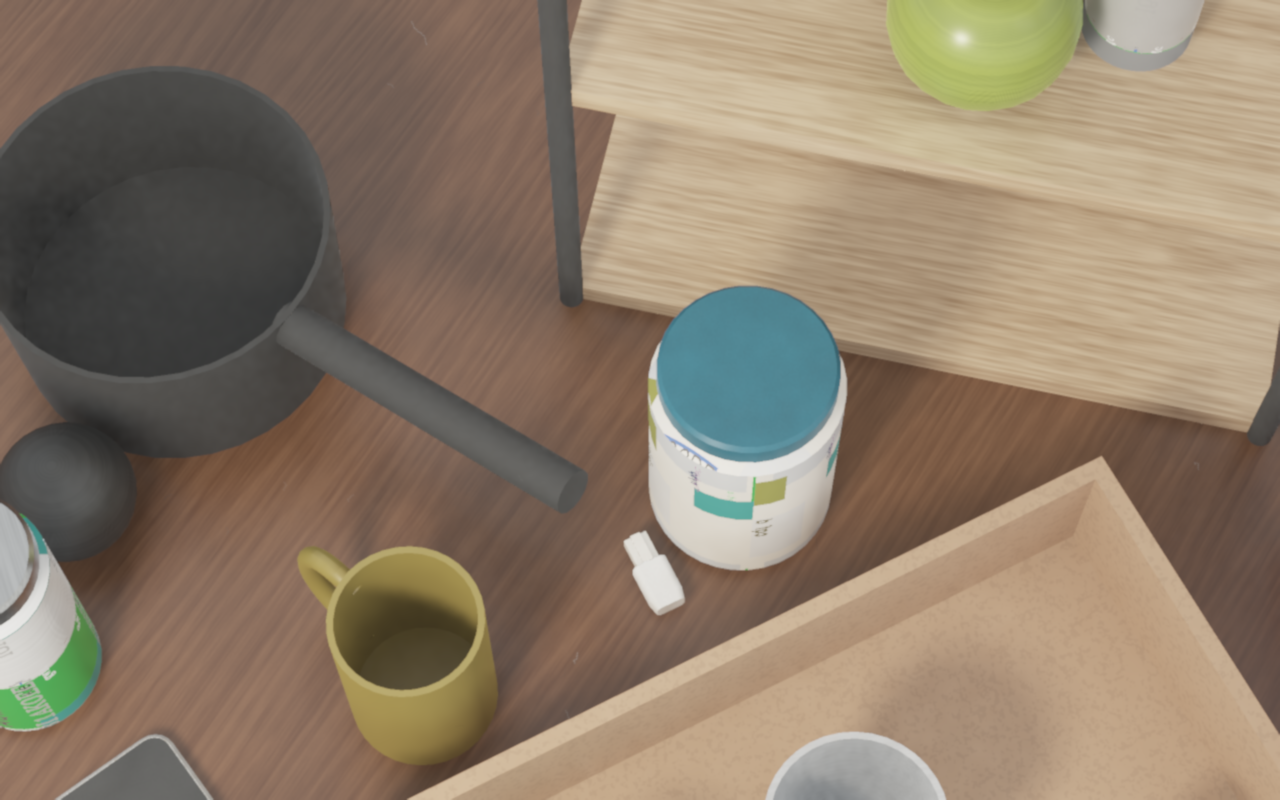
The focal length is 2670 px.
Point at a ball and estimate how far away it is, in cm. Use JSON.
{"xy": [70, 488], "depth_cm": 124.4}
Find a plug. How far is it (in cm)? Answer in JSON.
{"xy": [654, 574], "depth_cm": 128.0}
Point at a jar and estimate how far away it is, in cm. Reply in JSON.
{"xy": [744, 426], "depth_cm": 116.7}
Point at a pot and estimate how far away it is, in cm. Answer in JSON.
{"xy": [195, 269], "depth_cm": 135.7}
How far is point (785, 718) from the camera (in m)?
1.260
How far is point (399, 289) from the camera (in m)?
1.356
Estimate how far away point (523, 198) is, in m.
1.377
